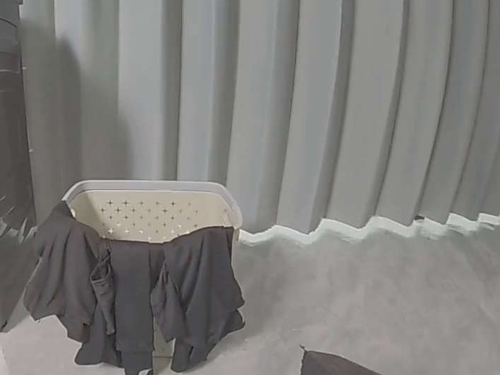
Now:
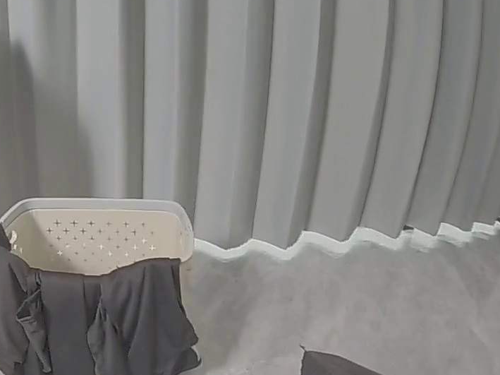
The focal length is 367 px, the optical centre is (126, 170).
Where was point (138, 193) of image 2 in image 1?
[178, 179]
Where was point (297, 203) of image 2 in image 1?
[318, 192]
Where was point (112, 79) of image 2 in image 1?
[153, 74]
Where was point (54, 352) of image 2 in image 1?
[119, 314]
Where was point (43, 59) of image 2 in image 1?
[89, 54]
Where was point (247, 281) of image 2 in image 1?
[273, 262]
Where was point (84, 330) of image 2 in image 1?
[148, 292]
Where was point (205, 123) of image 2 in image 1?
[236, 117]
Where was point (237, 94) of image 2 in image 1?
[266, 90]
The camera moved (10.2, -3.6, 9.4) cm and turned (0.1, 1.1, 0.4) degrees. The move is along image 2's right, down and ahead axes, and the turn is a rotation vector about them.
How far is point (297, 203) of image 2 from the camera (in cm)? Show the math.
In image 1: (318, 192)
Lens distortion: too large to triangulate
Estimated depth ≈ 115.6 cm
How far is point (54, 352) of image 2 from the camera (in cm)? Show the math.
In image 1: (119, 314)
Lens distortion: too large to triangulate
Estimated depth ≈ 60.1 cm
